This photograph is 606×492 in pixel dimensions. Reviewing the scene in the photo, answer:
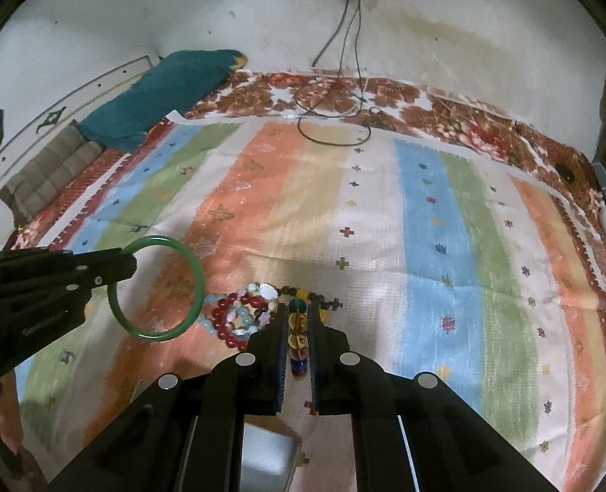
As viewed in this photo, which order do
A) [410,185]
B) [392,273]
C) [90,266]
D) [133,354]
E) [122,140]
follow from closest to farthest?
[90,266], [133,354], [392,273], [410,185], [122,140]

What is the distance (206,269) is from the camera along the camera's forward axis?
301 millimetres

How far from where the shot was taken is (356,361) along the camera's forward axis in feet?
0.24

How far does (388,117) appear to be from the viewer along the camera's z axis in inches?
23.86

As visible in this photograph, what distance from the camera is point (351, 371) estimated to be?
0.07 metres

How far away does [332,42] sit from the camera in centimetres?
66.1

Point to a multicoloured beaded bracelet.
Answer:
(297, 340)

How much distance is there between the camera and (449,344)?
232mm

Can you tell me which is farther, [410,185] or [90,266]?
[410,185]

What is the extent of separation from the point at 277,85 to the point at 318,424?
886 millimetres

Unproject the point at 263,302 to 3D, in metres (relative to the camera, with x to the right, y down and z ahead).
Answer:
(-0.043, 0.062, 0.269)

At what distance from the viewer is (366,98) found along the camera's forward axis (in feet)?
2.15

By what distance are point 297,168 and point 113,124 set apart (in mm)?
636

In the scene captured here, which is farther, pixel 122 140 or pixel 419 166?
pixel 122 140

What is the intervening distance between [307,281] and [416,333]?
0.464 ft

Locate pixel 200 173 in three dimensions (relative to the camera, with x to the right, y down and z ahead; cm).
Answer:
(-19.8, -14.2, 44.0)

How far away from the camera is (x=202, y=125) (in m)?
0.60

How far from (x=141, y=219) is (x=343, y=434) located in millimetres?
425
